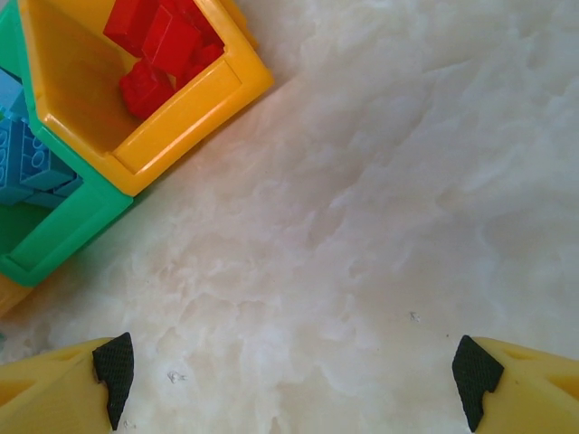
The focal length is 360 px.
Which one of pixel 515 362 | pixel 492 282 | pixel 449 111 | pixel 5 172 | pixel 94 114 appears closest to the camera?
pixel 515 362

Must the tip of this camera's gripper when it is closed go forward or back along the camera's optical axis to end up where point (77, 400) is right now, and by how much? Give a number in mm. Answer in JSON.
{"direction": "back", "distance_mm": 21}

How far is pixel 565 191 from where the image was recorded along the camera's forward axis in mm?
147

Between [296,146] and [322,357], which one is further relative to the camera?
[296,146]

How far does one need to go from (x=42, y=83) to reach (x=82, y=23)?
97 millimetres

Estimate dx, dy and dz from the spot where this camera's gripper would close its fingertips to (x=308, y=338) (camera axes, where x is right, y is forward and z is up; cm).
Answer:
(0.9, 9.5, -2.7)

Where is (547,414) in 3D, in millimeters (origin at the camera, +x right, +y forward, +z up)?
(45, 61, -34)

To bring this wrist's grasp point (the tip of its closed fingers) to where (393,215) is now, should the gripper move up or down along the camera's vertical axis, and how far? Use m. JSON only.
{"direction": "up", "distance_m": 0.038}

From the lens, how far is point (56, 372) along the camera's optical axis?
7.0 cm

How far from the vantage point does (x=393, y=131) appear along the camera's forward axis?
18.7 cm

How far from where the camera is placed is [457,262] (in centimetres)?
16.1

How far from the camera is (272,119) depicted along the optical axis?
0.743 ft

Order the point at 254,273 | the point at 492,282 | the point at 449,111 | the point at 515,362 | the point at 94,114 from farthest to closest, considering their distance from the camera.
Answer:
1. the point at 94,114
2. the point at 254,273
3. the point at 449,111
4. the point at 492,282
5. the point at 515,362

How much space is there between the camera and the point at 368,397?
16.8 centimetres

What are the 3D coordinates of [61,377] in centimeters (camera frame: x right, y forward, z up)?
(-4.5, 6.9, -3.1)

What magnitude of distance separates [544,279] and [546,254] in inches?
0.42

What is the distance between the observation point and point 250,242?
21.7 centimetres

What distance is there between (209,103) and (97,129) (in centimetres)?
8.6

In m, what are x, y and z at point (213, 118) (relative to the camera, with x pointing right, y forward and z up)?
(-0.044, 0.205, 0.059)

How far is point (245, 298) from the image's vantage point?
211 mm

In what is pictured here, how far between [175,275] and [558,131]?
22.6cm

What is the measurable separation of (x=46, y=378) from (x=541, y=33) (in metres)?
0.22

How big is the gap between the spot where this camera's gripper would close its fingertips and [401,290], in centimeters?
9.4

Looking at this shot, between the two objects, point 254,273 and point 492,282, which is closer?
point 492,282

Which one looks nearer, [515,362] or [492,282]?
[515,362]

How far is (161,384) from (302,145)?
0.582 ft

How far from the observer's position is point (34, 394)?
0.206ft
